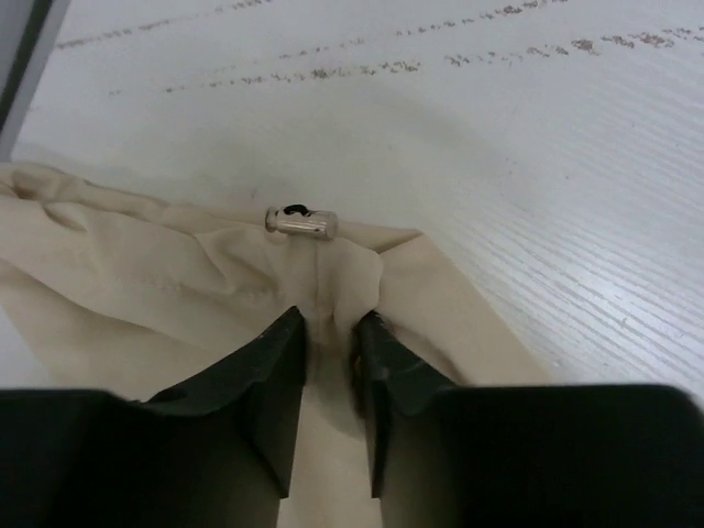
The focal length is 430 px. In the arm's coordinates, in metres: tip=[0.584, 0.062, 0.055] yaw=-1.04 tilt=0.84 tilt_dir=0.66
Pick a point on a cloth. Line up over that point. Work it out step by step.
Cloth: pixel (128, 290)
Spot straight below the gripper: (338, 317)
Error right in the picture ≈ -0.079 m
Error up in the picture ≈ 0.009 m
Picture right, in the arm's axes = (cos(yaw), sin(yaw)) = (cos(-1.04), sin(-1.04)) = (0.506, -0.862)
Picture up, in the arm's axes = (-sin(yaw), cos(yaw)) = (0.862, 0.506)
Move = error right × picture right + error up × picture up = -0.079 × (0.506, -0.862) + 0.009 × (0.862, 0.506) = (-0.032, 0.073) m
New position = tip + move = (0.584, 0.062) + (-0.032, 0.073) = (0.552, 0.135) m
Length of the move = √((-0.032)² + 0.073²) = 0.080 m
Lined up before moving (within 0.02 m)? 0.080 ≥ 0.02, so no
